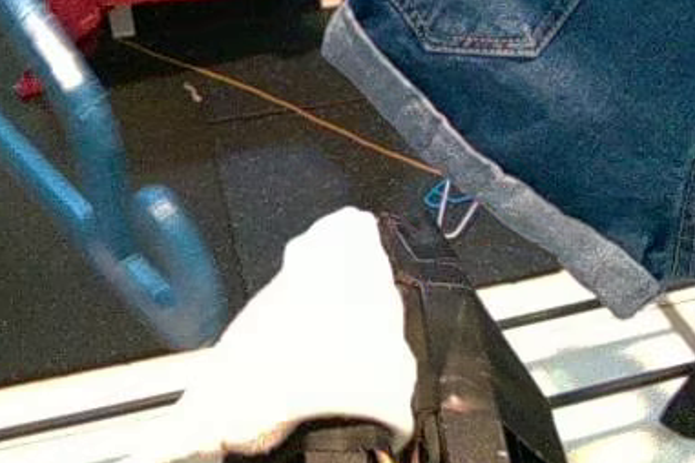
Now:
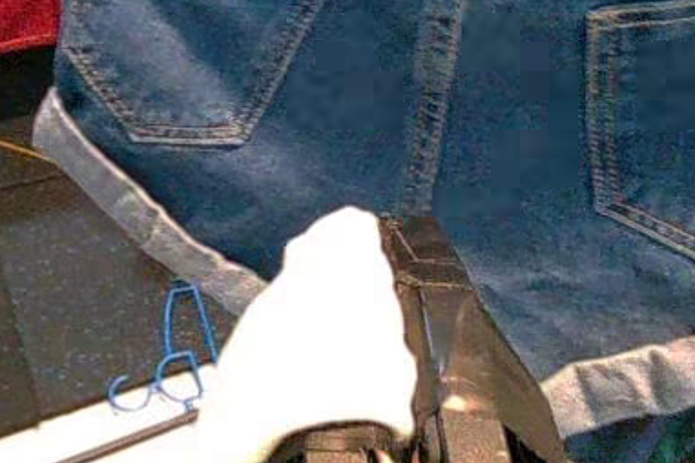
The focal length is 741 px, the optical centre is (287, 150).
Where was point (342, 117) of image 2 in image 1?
[651, 32]
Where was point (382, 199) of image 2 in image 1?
[683, 121]
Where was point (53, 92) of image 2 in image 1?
[346, 2]
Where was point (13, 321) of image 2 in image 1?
[233, 243]
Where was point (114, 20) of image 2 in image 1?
out of view
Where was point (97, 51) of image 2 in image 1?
out of view
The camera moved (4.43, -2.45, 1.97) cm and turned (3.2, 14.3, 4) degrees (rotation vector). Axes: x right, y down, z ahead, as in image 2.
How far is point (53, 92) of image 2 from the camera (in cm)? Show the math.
Match in image 1: (346, 2)
Lens distortion: small
Corrected for the turn = (346, 2) rotated by (-3.2, -14.3, -4) degrees = (151, 46)
Shift in x = 151 - 53 = 98 px
Pixels from centre = 151 - 287 = -136 px
Depth = (focal length * move right - pixels from centre * move ahead) / shift = (741 * 4.43 - (-136) * 1.97) / 98 = (3282.63 - (-267.92)) / 98 = 3550.55 / 98 = 36.2 cm
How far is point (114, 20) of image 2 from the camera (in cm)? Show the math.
Match in image 1: out of view, so can't triangulate
Depth by eye ≈ 32.8 cm
